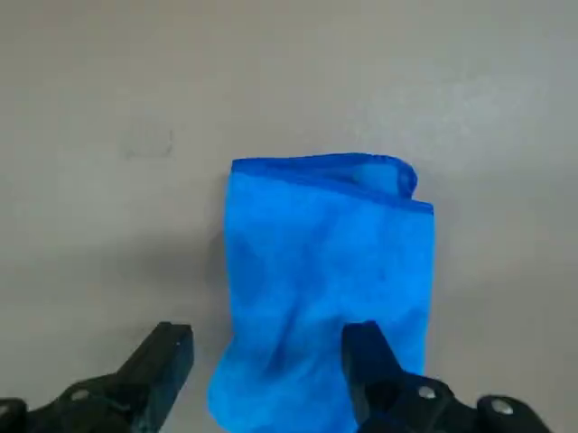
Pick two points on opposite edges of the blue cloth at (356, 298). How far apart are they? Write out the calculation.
True size: about 9.8 cm
Edge pixels: (230, 287), (429, 305)
Size in pixels = sqrt((429 - 230)^2 + (305 - 287)^2) = 200 px
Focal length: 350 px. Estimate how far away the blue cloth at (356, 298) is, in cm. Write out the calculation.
Distance = focal length * true size / size in pixels = 350 * 9.8 / 200 = 17.2 cm
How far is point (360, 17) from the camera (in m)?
0.192
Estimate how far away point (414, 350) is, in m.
0.176
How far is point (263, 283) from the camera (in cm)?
16.8
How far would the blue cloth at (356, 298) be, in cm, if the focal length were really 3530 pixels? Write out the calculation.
Distance = focal length * true size / size in pixels = 3530 * 9.8 / 200 = 173.0 cm
